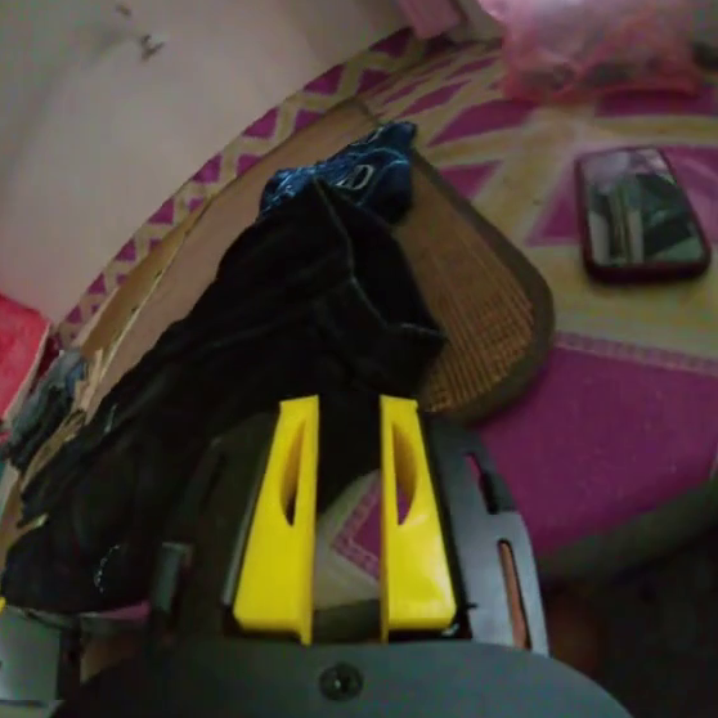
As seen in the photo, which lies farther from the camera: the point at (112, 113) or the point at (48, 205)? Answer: Farther: the point at (48, 205)
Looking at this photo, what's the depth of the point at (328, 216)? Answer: It's roughly 0.51 m from the lens.
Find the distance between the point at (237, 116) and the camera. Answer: Roughly 2.05 m.
